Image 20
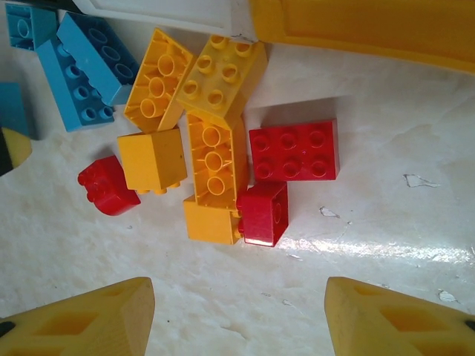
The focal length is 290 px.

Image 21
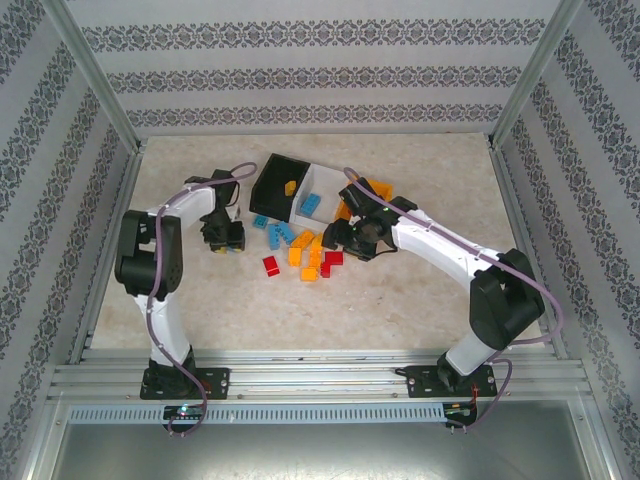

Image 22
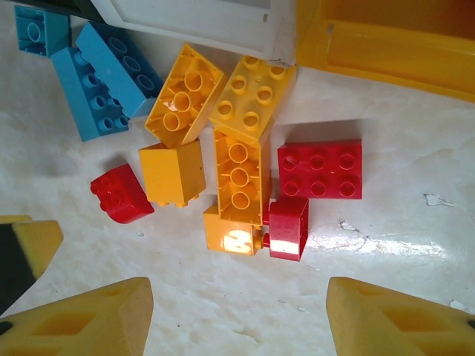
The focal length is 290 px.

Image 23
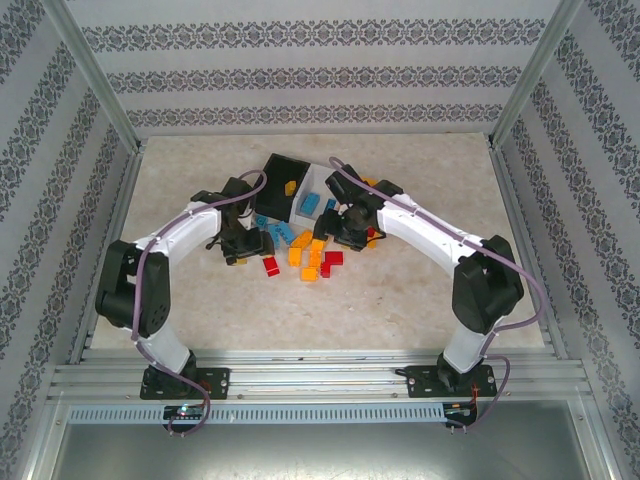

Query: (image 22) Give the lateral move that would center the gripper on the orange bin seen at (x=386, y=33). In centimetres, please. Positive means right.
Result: +5.9
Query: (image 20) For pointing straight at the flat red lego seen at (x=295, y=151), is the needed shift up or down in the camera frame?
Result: up
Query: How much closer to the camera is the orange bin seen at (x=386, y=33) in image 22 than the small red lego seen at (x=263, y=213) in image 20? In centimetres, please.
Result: 5.3
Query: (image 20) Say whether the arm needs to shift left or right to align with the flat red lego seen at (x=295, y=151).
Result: right
